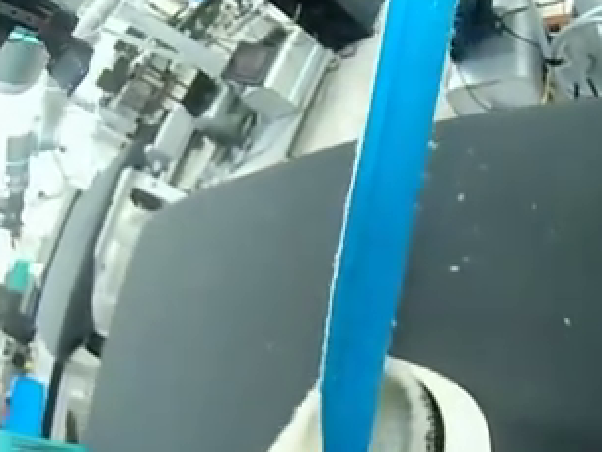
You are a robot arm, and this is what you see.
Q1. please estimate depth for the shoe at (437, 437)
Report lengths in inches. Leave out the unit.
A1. 4.7

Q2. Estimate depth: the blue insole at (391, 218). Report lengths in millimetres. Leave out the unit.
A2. 63

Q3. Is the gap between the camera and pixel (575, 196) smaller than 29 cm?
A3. yes

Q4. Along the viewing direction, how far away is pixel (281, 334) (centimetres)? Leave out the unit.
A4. 27.3

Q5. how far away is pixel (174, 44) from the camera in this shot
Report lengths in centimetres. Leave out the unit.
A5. 190.4

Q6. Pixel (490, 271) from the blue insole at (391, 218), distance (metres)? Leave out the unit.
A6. 0.142

